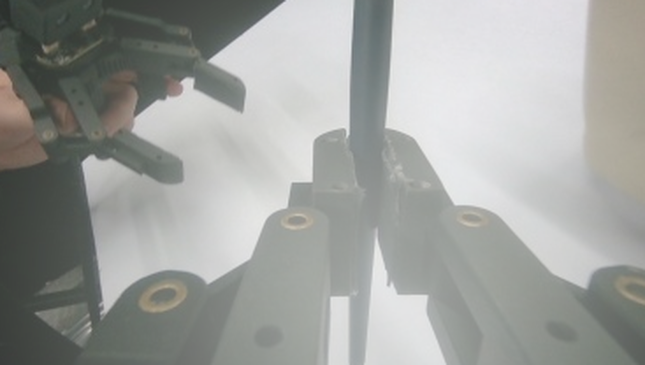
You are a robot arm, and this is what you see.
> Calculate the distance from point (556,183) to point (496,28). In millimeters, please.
Around 148 mm.
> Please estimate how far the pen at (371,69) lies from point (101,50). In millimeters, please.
Roughly 215 mm.
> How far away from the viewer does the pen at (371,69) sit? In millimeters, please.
It's roughly 90 mm from the lens.
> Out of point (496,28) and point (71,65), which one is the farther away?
Point (496,28) is farther.
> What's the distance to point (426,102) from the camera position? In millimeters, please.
268 mm or so.
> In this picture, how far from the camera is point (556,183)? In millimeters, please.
That's 191 mm.
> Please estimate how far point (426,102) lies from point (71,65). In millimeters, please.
Around 224 mm, point to point.
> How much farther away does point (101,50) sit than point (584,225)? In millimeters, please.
63 mm behind.
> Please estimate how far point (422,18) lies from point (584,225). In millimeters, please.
231 mm or so.
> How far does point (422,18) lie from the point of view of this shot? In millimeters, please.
Looks like 331 mm.
